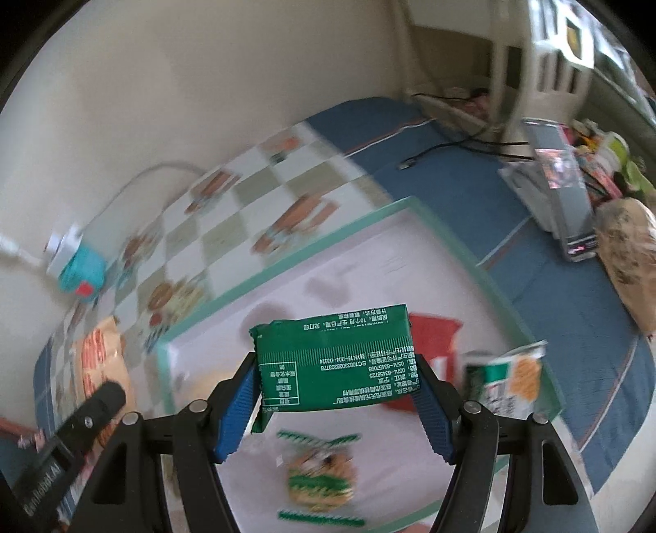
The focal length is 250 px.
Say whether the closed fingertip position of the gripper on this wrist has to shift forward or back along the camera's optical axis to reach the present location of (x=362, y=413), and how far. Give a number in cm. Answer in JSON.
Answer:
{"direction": "forward", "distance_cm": 4.4}

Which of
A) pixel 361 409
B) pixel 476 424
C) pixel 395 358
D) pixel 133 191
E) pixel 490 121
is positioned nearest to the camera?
pixel 476 424

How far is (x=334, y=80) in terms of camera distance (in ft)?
1.142

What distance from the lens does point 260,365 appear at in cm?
10.1

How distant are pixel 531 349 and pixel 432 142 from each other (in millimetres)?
298

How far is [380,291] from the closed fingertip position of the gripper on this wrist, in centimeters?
10.0

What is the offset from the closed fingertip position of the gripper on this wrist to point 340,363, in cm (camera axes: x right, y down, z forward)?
(0.2, -0.6, -3.0)

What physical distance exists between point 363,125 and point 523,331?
1.187ft

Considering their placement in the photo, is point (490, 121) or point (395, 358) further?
point (490, 121)

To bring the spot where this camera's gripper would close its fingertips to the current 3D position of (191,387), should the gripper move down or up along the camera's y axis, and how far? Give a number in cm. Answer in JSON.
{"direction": "down", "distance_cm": 3.7}

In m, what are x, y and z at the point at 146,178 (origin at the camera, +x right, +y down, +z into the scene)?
(-0.318, -0.190, 0.315)

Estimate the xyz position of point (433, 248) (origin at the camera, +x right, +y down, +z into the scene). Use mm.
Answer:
(94, -37, 219)

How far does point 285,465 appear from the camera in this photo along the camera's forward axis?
164 mm

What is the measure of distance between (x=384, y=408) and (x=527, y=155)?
1.159ft

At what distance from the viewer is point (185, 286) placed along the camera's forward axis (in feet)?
0.881

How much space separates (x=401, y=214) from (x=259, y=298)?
15.8cm

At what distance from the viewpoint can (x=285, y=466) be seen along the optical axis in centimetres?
16.4

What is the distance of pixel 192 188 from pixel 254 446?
0.387 m

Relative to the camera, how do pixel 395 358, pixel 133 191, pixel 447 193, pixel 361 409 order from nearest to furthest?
pixel 395 358 < pixel 361 409 < pixel 447 193 < pixel 133 191

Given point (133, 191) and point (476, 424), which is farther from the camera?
point (133, 191)

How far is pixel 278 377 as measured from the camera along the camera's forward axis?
0.323 ft

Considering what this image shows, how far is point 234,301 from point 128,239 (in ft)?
1.127

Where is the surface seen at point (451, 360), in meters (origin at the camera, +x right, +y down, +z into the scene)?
(0.081, 0.048, 0.154)

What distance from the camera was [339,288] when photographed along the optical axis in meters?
0.223

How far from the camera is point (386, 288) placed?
21.4 centimetres

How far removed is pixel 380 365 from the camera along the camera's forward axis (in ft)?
0.320
